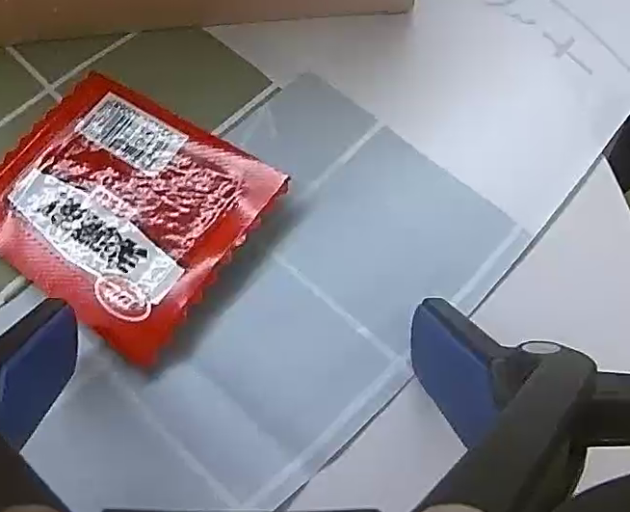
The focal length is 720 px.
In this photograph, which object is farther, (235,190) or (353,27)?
(353,27)

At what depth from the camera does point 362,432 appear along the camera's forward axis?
15.9 centimetres

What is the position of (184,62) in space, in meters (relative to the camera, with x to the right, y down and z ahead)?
(-0.039, -0.057, 0.205)

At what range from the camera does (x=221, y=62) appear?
0.673 ft

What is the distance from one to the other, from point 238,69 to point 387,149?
0.166 ft

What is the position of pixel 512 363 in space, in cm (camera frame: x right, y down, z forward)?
(2.8, 1.6, 9.9)

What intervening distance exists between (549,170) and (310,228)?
0.223 ft

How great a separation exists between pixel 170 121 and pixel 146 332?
6.0cm

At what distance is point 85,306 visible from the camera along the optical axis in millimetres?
165

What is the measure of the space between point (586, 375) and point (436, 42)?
5.69 inches

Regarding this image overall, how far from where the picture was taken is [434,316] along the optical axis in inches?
4.97

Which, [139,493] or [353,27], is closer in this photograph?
[139,493]

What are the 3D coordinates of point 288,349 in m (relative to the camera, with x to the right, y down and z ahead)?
(-0.006, 0.022, 0.167)

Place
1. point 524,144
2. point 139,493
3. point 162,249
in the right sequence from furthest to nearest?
point 524,144 > point 162,249 > point 139,493

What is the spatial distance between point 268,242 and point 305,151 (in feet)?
0.095

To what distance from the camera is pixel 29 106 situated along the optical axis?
0.198m

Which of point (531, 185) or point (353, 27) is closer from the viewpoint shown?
point (531, 185)

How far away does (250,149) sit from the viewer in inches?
7.55

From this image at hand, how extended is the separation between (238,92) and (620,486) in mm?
162

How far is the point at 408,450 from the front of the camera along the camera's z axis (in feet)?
0.515

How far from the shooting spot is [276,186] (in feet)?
0.588

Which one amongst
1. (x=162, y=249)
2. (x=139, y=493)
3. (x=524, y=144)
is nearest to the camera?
(x=139, y=493)

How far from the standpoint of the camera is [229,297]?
0.567ft
